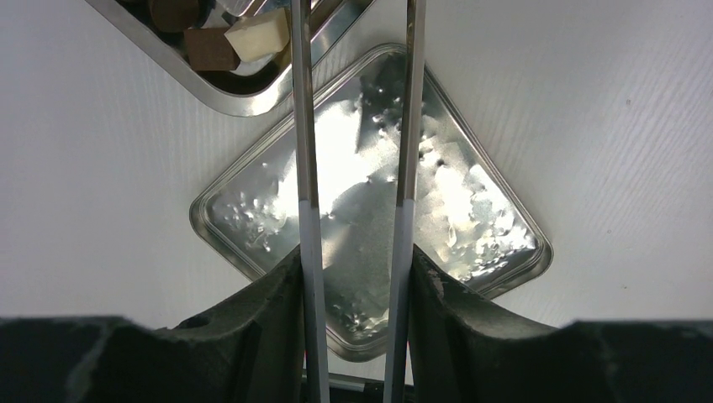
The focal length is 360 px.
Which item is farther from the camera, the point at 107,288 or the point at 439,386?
the point at 107,288

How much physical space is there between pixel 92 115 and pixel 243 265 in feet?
0.44

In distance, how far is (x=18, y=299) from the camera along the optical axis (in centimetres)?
30.5

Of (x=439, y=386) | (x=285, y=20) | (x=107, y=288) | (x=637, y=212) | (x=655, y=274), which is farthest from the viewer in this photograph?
(x=107, y=288)

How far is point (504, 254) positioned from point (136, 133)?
255mm

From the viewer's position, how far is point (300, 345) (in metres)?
0.11

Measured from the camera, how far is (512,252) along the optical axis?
25.0cm

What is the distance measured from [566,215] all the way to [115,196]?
0.30 meters

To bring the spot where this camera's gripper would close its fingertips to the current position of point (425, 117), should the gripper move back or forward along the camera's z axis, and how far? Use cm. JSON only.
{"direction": "forward", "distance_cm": 6.1}

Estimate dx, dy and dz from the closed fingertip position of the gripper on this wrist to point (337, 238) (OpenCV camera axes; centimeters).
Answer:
(-1.5, 0.7, 10.4)

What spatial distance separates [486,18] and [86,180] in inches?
10.68

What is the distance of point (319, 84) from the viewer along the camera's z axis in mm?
206

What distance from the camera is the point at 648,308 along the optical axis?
268 mm

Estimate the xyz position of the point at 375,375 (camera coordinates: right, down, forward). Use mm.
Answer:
(12, 155, 325)

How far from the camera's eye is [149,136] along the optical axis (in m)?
0.23

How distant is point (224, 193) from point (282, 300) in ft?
0.57

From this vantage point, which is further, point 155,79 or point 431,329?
point 155,79

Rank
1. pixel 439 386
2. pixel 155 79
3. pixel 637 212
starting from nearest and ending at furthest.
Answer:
pixel 439 386 → pixel 155 79 → pixel 637 212

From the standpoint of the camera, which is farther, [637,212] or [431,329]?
[637,212]

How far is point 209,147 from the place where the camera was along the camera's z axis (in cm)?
22.9

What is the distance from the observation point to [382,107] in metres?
0.21

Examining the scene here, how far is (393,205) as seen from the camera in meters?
0.24

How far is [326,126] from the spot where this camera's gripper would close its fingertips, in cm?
9.5

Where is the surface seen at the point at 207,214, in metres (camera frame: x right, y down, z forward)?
(-0.108, 0.008, 0.253)

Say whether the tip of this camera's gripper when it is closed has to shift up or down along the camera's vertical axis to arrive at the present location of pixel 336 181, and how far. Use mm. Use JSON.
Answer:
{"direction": "up", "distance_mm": 32}

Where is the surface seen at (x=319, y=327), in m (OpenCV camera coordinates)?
(-0.014, 0.043, 0.123)

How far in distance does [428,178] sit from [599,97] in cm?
10.4
